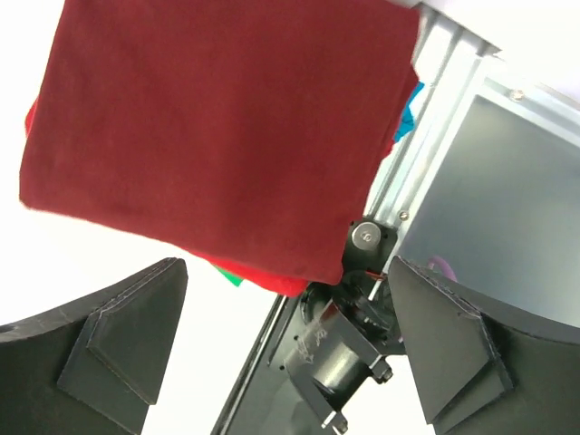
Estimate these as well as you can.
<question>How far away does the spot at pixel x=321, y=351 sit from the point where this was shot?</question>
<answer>25.0 centimetres.</answer>
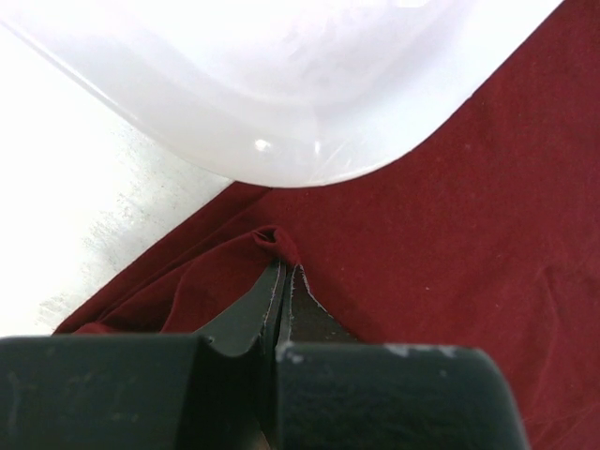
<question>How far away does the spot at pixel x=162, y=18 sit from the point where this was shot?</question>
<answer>13.6 centimetres.</answer>
